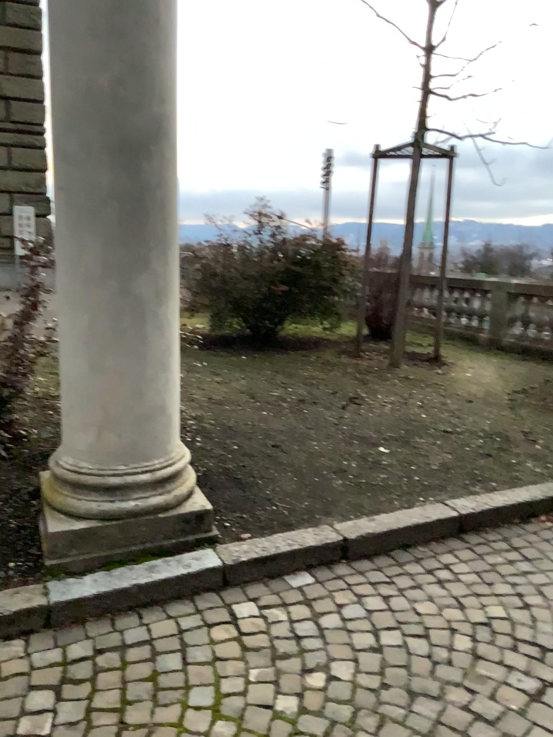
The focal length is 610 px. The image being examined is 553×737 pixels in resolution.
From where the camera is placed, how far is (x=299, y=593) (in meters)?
2.57

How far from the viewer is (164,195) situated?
2594mm

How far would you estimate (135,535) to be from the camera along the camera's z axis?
2645 mm

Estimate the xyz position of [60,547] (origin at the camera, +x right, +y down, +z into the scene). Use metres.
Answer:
(-0.89, 0.78, 2.54)

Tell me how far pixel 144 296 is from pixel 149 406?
49cm

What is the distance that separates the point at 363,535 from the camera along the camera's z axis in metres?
2.92

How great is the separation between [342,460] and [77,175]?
2249 mm

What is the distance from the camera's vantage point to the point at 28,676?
80.8 inches

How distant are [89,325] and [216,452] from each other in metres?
1.47

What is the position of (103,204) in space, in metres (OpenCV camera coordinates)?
(-0.69, -0.62, 2.44)

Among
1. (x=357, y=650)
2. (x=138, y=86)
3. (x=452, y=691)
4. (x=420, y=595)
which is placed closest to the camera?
(x=452, y=691)

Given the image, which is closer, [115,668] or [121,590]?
[115,668]

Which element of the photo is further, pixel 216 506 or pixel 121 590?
pixel 216 506

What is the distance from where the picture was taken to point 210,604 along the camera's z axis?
247 cm

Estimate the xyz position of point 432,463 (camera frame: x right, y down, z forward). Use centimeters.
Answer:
(97, 64, 379)

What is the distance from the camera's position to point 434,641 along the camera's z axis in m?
2.28

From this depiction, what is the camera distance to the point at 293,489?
3350mm

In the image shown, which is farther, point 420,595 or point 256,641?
point 420,595

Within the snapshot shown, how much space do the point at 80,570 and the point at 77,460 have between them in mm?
454

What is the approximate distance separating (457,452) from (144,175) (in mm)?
2667

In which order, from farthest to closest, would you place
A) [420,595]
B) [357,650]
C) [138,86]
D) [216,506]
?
[216,506]
[420,595]
[138,86]
[357,650]

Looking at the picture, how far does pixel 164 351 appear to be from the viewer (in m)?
2.74

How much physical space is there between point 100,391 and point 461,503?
1923mm
